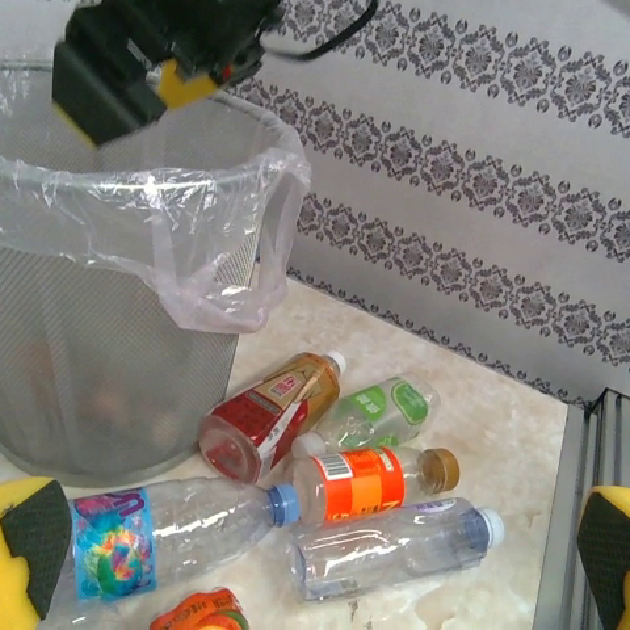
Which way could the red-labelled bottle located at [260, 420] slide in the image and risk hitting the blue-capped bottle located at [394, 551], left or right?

Right

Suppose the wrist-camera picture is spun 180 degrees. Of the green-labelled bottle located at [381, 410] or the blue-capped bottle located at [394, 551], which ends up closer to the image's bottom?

The green-labelled bottle

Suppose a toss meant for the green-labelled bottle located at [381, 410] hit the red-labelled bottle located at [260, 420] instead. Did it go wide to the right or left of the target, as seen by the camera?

Left

